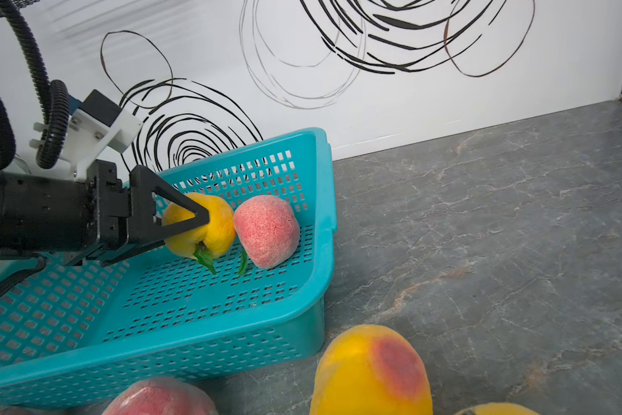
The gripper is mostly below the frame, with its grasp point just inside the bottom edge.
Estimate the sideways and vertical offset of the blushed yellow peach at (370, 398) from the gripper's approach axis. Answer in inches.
right: 0.6 inches and down: 1.9 inches
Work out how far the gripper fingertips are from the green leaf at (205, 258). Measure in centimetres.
around 29.7 centimetres
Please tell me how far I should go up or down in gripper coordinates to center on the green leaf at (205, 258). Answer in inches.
down: 3.5 inches
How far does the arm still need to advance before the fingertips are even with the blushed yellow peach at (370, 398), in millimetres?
around 34 millimetres
